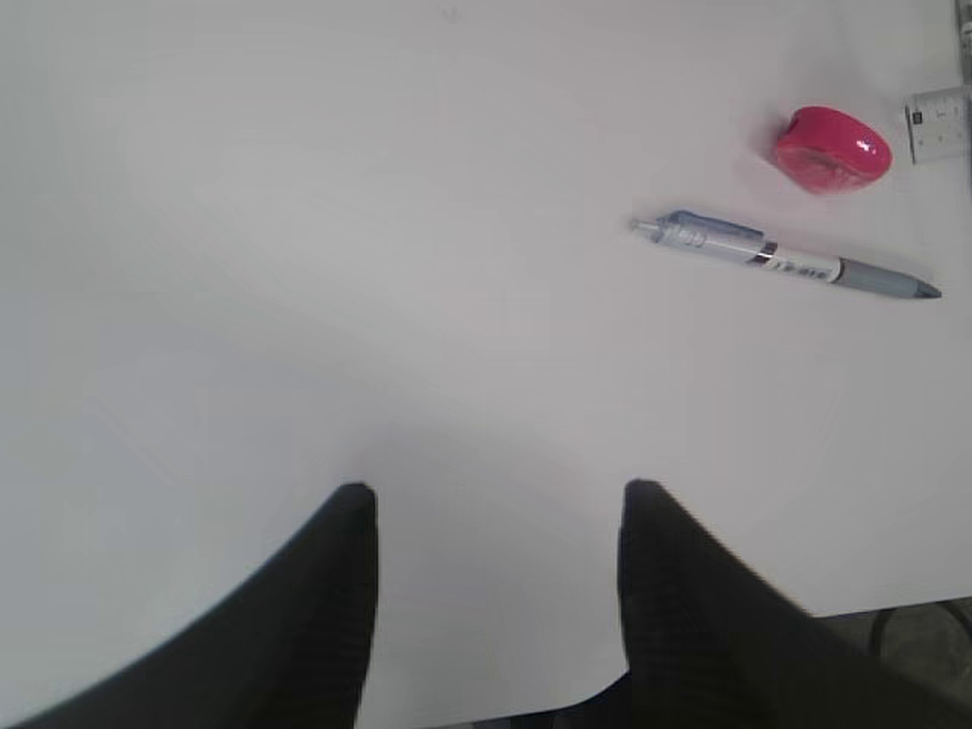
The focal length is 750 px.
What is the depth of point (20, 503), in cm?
27.2
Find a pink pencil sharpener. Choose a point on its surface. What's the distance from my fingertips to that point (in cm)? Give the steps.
Where the fingertips would meet: at (500, 536), depth: about 12.0 cm
Pink pencil sharpener: at (831, 148), depth: about 29.4 cm
Ahead = object depth - fingertip depth = 29.4 - 12.0 = 17.4 cm
Right of the fingertips: about 13.2 cm
Down from the fingertips: about -10.7 cm
Straight-line distance = sqrt(ahead^2 + right^2 + down^2) = sqrt(17.4^2 + 13.2^2 + (-10.7)^2) = 24.3 cm
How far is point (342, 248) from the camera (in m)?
0.288
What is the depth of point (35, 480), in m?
0.272
